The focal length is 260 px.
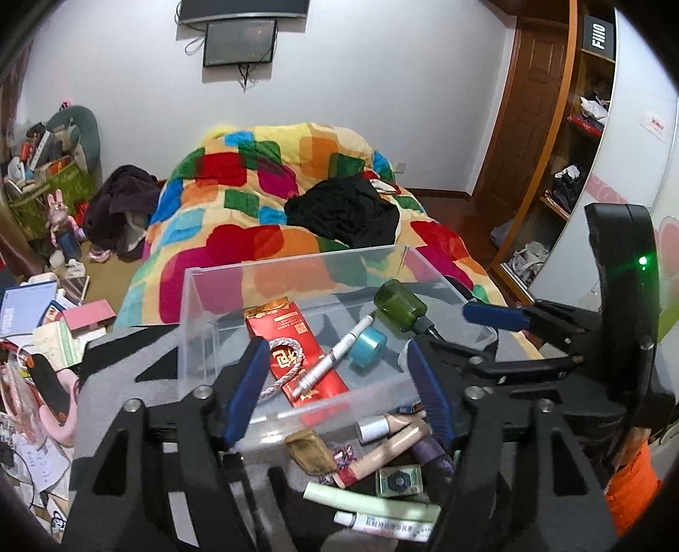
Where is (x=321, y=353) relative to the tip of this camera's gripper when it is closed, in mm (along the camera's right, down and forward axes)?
(-18, 42, 117)

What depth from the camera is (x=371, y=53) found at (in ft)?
4.03

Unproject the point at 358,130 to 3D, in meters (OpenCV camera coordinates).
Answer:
(0.132, -1.010, 1.631)

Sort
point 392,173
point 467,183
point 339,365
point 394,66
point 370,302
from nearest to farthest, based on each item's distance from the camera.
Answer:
point 339,365, point 370,302, point 392,173, point 394,66, point 467,183

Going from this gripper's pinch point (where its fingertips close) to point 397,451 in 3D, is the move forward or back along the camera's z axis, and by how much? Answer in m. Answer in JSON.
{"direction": "forward", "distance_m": 0.031}

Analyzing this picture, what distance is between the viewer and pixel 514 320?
0.17 m

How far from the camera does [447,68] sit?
138.7 cm

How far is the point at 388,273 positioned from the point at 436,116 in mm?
1972

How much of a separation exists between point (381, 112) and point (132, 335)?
6.199ft

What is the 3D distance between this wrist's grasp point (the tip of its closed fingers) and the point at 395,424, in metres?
0.12

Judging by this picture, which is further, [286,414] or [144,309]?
[144,309]

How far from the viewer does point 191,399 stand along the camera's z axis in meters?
0.07

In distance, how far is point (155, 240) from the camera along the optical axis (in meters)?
0.56

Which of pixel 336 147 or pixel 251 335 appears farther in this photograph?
pixel 336 147

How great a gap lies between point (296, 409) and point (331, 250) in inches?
17.09

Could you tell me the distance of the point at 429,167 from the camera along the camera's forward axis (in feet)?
6.69

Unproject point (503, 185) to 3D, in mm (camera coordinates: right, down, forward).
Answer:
(1408, -759, 1827)

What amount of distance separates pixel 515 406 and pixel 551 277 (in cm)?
145.7

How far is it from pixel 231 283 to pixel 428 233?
1.922 feet

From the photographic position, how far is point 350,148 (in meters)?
0.85

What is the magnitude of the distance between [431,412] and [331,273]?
0.22m

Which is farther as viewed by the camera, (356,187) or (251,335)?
(356,187)

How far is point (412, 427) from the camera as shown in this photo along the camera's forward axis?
17.4cm

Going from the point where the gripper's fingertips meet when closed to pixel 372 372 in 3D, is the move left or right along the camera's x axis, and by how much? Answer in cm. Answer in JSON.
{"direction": "right", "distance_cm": 3.3}

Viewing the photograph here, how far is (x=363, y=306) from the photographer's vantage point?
0.32 meters

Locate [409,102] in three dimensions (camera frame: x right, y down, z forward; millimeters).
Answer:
(506, -1249, 1559)

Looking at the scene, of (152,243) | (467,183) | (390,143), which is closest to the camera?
(152,243)
